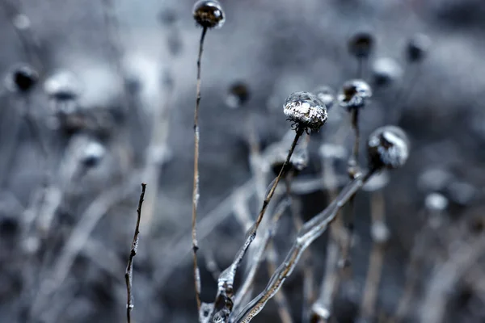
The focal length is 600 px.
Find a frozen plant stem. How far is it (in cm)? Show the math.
Pixel: (196, 174)
Opposite edges: (199, 310), (204, 27)
Size in the image = sqrt((204 - 199)^2 + (310 - 27)^2) = 283 px
Physical size: about 6.8 cm
Depth = focal length * physical size / size in the image = 600 * 6.8 / 283 = 14.4 cm
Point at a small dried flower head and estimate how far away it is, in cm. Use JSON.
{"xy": [305, 111], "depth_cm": 13.2}
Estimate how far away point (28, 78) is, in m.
0.205
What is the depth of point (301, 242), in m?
0.145
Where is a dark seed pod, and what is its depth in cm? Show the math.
Pixel: (387, 148)
Opposite edges: (374, 169), (400, 128)
Size in the image = sqrt((400 - 374)^2 + (169 - 128)^2) = 49 px
Physical size: about 1.3 cm
Depth = focal length * physical size / size in the image = 600 * 1.3 / 49 = 15.9 cm
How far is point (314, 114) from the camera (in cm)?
13.2
